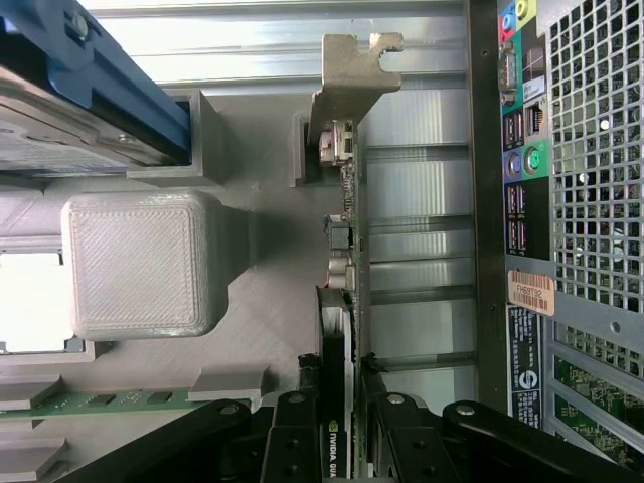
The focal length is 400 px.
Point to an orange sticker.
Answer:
[530,292]

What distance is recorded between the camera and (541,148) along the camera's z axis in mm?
173

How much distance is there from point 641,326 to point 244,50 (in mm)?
217

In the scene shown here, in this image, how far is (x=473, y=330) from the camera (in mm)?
227

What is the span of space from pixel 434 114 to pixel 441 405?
0.168 m

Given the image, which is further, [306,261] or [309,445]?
[306,261]

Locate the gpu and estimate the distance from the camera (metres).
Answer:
[342, 253], 0.157 metres

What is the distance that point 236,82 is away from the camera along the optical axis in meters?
0.217

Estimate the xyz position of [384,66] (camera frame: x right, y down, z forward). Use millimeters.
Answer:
(36, -100, 220)

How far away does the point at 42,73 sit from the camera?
0.261 feet

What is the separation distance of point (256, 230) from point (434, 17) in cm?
15.5

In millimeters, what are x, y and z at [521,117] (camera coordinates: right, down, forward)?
(95, -61, 186)

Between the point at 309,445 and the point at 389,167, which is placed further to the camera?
the point at 389,167

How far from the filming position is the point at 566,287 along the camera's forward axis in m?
0.163

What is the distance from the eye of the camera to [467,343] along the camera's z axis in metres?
0.230

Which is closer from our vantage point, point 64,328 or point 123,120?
point 123,120

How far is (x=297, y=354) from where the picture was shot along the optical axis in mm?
222

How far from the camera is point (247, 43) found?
21.6 centimetres

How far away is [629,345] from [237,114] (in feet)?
0.653
